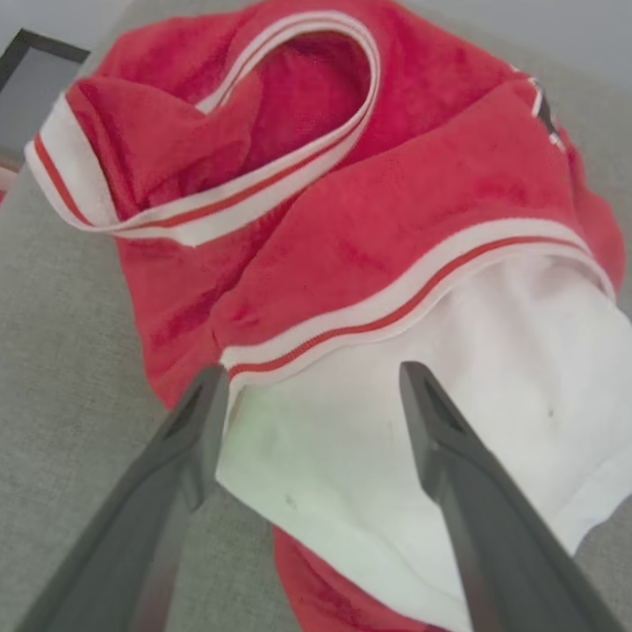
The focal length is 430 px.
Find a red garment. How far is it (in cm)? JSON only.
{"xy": [289, 139], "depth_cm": 15.6}
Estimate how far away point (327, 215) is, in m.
0.134
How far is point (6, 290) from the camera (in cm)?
18.3
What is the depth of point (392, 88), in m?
0.158
